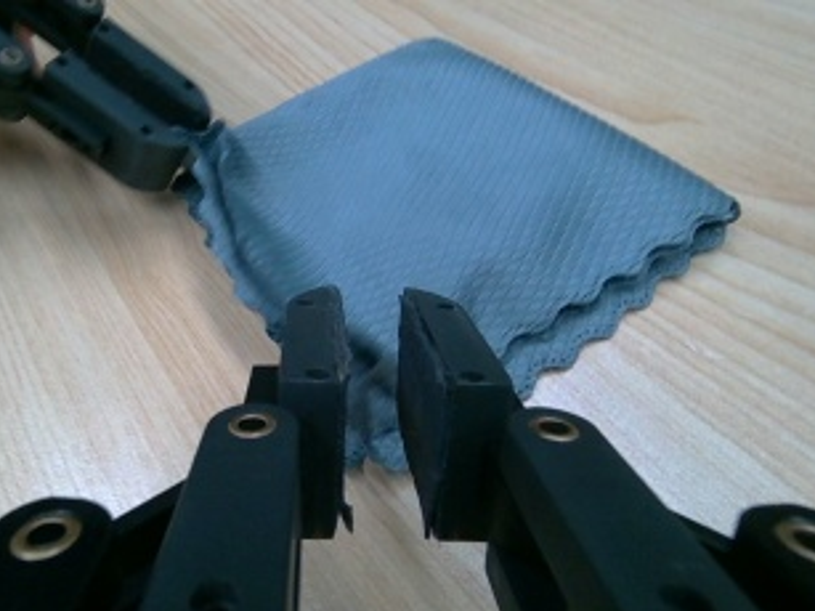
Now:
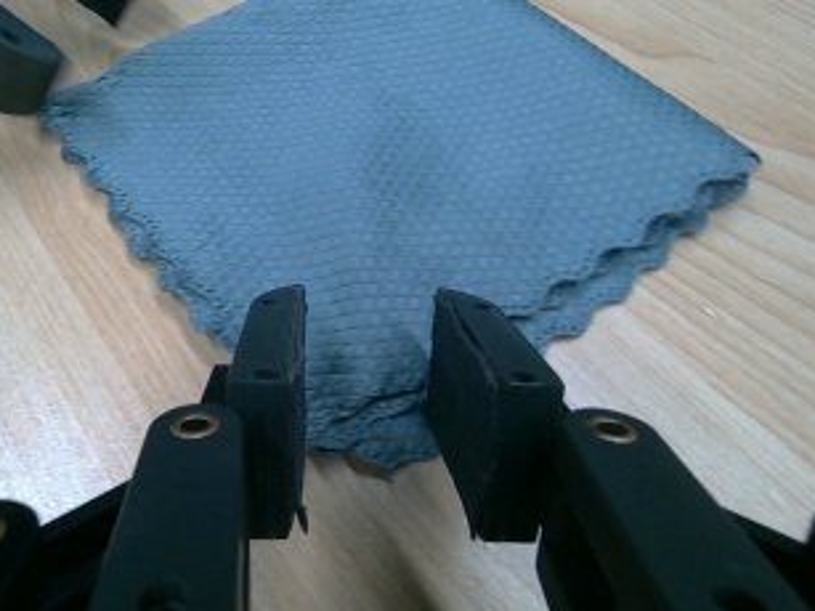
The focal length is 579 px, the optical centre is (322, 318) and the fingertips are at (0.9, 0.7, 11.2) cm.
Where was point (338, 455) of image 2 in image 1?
[378, 465]
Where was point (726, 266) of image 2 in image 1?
[708, 305]
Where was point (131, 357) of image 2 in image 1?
[189, 389]
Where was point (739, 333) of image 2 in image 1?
[718, 363]
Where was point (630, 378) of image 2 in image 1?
[613, 404]
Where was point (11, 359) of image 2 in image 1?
[97, 392]
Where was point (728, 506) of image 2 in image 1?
[674, 507]
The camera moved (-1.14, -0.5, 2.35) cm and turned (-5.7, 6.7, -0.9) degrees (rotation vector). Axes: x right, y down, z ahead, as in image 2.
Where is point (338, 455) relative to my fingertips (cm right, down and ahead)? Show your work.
Match in image 1: (378, 465)
Lens distortion: small
With the camera's turn undone = (378, 465) rotated by (5.7, -6.7, 0.9) degrees = (308, 405)
Shift in y = 405 − 455 = -50 px
Pixels from centre = 405 − 318 = 87 px
Depth = (focal length × move down − pixels from centre × move ahead) ÷ shift = (579 × (-0.5) − 87 × 2.35) ÷ (-50) = (-289.5 − 204.45) ÷ (-50) = -493.95 ÷ (-50) = 9.9 cm
Right of the camera = (x − centre x) × depth ÷ focal length = (338 − 322) × 9.9 ÷ 579 = 0.3 cm
Down from the camera = (y − centre y) × depth ÷ focal length = (455 − 318) × 9.9 ÷ 579 = 2.3 cm
From the fingertips = (right, down, depth) − fingertips = (0.3, 2.3, 9.9) − (0.9, 0.7, 11.2) = (-0.6, 1.6, -1.3) cm
Between the fingers? maybe
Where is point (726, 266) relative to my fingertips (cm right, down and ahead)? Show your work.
Match in image 1: (708, 305)
Lens distortion: small
With the camera's turn undone = (708, 305) rotated by (5.7, -6.7, 0.9) degrees = (620, 255)
Shift in x = 620 − 726 = -106 px
Pixels from centre = 620 − 322 = 298 px
Depth = (focal length × move right − pixels from centre × move ahead) ÷ shift = (579 × (-1.14) − 298 × 2.35) ÷ (-106) = (-660.06 − 700.3) ÷ (-106) = -1360.36 ÷ (-106) = 12.8 cm
Right of the camera = (x − centre x) × depth ÷ focal length = (726 − 322) × 12.8 ÷ 579 = 8.9 cm
Down from the camera = (y − centre y) × depth ÷ focal length = (266 − 318) × 12.8 ÷ 579 = -1.1 cm
From the fingertips = (right, down, depth) − fingertips = (8.9, -1.1, 12.8) − (0.9, 0.7, 11.2) = (8.0, -1.8, 1.6) cm
Between the fingers? no
